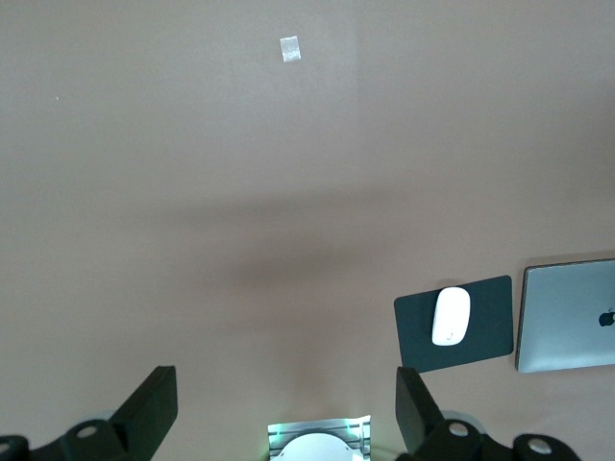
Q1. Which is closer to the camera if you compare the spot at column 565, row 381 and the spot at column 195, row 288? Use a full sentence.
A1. The nearer to the camera, of the spot at column 565, row 381 and the spot at column 195, row 288, is the spot at column 195, row 288.

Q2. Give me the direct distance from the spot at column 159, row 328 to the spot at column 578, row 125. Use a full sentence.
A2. The spot at column 159, row 328 and the spot at column 578, row 125 are 739 millimetres apart.

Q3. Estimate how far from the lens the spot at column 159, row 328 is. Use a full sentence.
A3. Along the camera's viewing axis, the spot at column 159, row 328 is 625 millimetres out.

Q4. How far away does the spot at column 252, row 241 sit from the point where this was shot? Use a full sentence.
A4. The spot at column 252, row 241 appears at a camera distance of 588 millimetres.

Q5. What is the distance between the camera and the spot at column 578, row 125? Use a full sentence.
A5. The distance between the camera and the spot at column 578, row 125 comes out to 561 millimetres.

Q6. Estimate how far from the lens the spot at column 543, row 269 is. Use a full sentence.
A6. The spot at column 543, row 269 is at a depth of 623 millimetres.

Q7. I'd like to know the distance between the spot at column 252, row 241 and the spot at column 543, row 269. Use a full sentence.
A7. distance from the spot at column 252, row 241 to the spot at column 543, row 269 is roughly 488 millimetres

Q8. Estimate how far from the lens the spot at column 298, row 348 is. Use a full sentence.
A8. The z-distance from the camera to the spot at column 298, row 348 is 650 millimetres.

